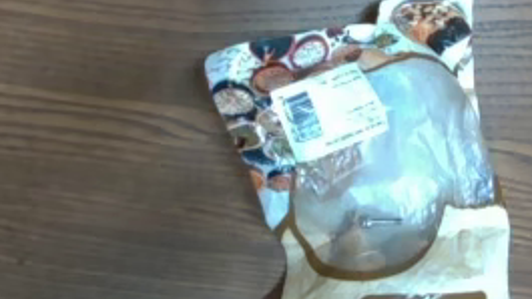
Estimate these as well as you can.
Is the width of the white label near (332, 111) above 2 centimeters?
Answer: Yes.
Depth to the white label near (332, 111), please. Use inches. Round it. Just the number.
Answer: 12
